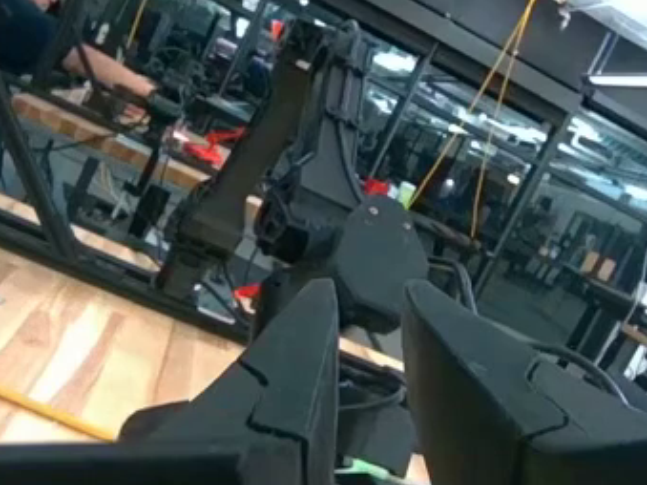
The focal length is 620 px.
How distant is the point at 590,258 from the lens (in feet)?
15.142

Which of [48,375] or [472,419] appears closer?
[472,419]

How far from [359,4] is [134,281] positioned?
390.2 cm

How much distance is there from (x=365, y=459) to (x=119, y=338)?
41.6 centimetres

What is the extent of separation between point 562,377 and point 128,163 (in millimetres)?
1712

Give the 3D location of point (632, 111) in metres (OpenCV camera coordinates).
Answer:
(2.341, -0.991, 4.623)

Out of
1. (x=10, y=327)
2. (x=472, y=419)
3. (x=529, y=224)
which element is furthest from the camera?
(x=529, y=224)

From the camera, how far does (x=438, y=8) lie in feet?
14.184

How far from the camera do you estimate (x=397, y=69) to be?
14.274 feet

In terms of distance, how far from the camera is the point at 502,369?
0.074 meters

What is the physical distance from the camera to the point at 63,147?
5.514 ft

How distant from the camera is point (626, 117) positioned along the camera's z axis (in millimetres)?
4625

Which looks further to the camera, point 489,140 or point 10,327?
point 489,140

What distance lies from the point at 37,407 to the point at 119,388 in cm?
9.1

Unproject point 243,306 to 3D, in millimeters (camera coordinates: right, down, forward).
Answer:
(-107, 84, 843)

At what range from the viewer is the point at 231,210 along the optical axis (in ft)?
2.402

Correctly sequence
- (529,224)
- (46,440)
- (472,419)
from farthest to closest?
(529,224)
(46,440)
(472,419)

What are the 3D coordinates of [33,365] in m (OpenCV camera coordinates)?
(-0.252, 0.106, 0.546)

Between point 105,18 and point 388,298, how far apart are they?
340.9 cm

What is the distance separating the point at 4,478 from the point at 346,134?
45.7cm

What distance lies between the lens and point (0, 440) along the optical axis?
445 millimetres

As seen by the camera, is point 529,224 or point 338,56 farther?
point 529,224

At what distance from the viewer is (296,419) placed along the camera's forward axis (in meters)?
0.063
